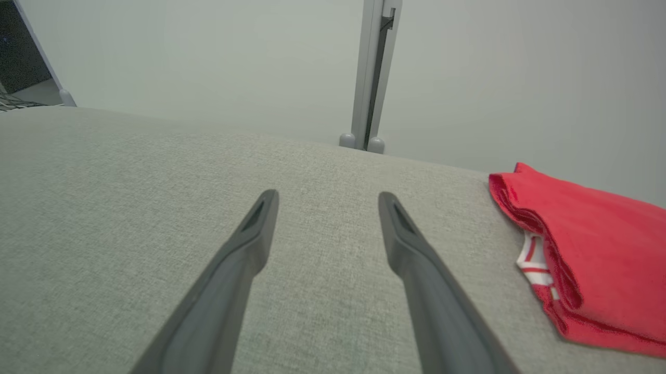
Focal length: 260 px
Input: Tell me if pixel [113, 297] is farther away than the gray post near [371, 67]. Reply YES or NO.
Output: NO.
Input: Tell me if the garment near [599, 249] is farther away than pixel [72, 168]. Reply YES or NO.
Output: NO.
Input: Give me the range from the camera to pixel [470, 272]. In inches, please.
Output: 7.0 in.
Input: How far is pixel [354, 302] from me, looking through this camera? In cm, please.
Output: 15.6 cm.
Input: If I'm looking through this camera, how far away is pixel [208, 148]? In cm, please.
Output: 29.8 cm.
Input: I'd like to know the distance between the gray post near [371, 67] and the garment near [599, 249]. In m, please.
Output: 0.453 m.
